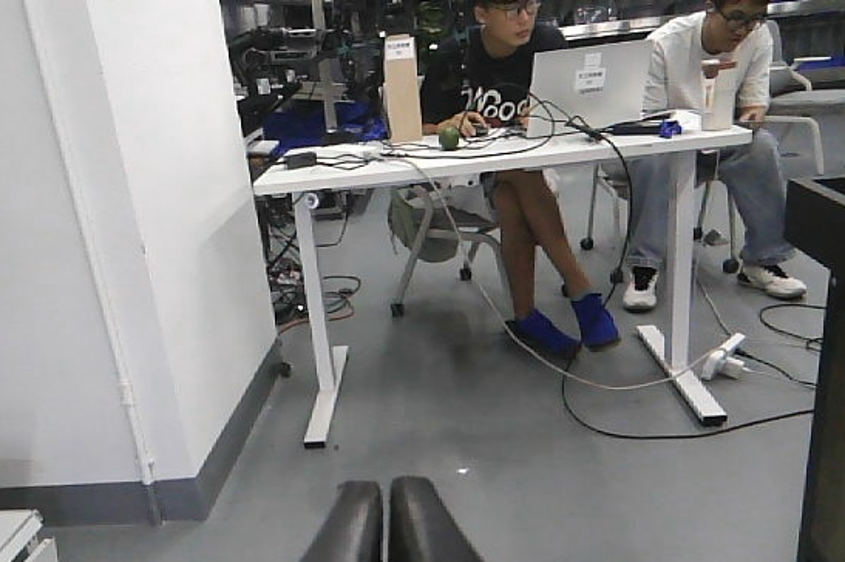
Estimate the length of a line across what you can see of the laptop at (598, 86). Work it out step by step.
Real size ≈ 31.2 cm
Opposite edges: (530, 95), (645, 81)
Size in the image = sqrt((645 - 530)^2 + (95 - 81)^2) = 116 px
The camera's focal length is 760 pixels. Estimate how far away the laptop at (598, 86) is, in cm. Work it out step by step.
Depth = focal length * real size / size in the image = 760 * 31.2 / 116 = 204.4 cm
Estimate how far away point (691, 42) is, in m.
2.525
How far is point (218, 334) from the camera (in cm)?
200.9
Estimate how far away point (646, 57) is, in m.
1.988
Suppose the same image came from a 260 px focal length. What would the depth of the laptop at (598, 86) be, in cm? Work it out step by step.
Depth = focal length * real size / size in the image = 260 * 31.2 / 116 = 69.9 cm
